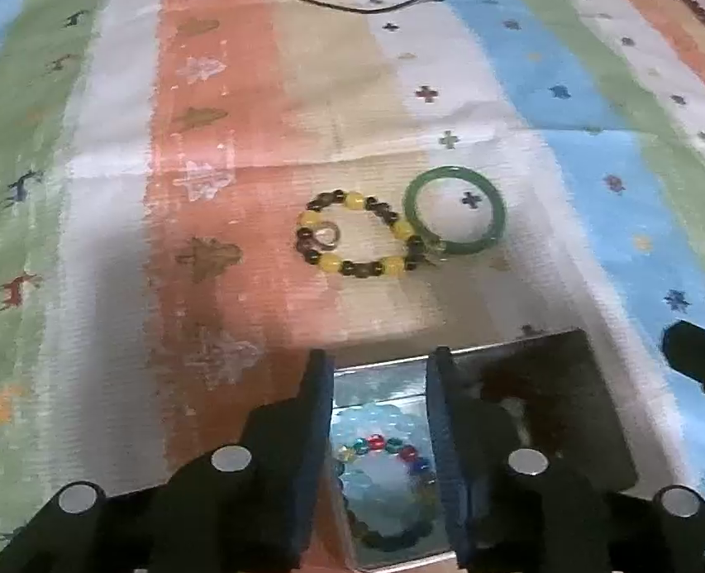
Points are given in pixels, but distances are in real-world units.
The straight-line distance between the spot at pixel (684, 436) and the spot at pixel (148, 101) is 47.4 cm.
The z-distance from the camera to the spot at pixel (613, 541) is 6.2 cm.
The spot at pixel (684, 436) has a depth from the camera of 27.8 cm.
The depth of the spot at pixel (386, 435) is 26.8 cm.
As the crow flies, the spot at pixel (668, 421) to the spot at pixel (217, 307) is 29.8 cm.
